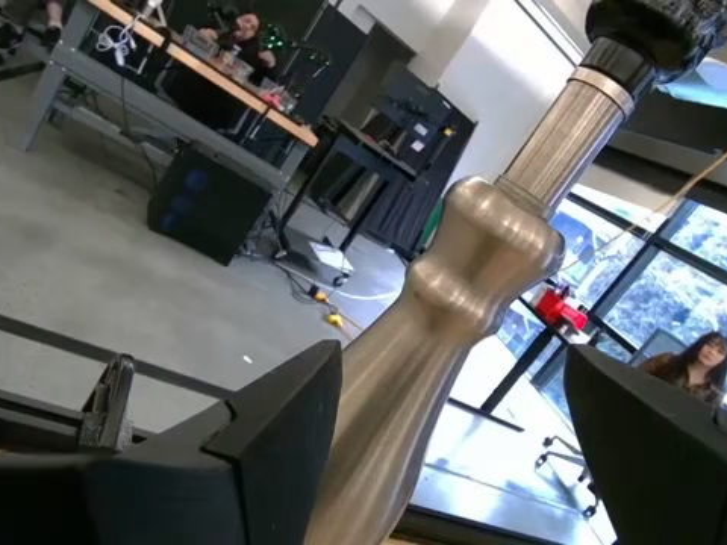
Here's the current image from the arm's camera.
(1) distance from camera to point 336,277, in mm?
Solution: 3389 millimeters.
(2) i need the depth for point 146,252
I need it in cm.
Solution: 234.4 centimeters.
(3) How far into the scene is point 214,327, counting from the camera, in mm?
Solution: 2133 millimeters.
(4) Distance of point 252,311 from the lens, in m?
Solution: 2.442 meters.
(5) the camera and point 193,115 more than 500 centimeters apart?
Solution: Nope.
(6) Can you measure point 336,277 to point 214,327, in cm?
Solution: 135.0 centimeters.
